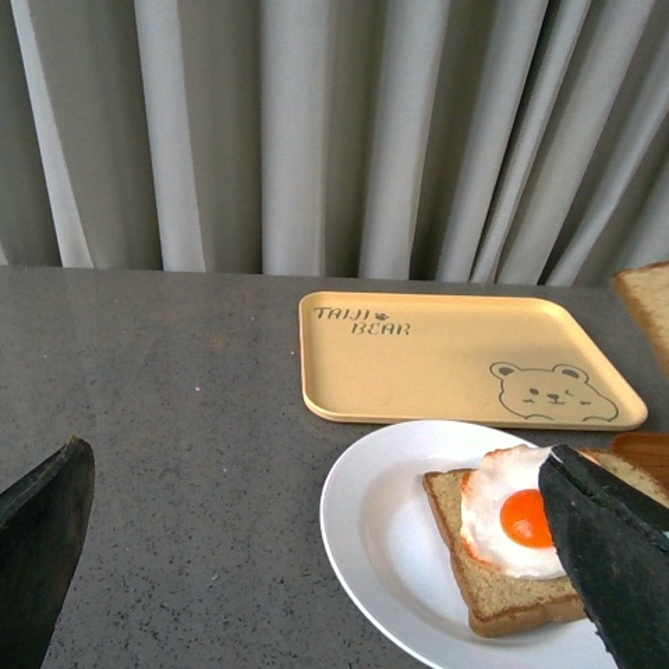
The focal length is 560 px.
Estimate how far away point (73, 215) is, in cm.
68.0
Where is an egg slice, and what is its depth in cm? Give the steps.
Position in the image: (506, 535)
Edges: (499, 450), (515, 576)
Size in the image = sqrt((515 - 499)^2 + (576 - 450)^2) = 127 px
Physical size: about 7.5 cm
Distance = focal length * physical size / size in the image = 560 * 7.5 / 127 = 33.1 cm
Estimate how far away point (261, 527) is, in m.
0.385
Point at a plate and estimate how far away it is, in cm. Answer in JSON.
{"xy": [389, 556], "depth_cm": 36.7}
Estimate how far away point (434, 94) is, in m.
0.584
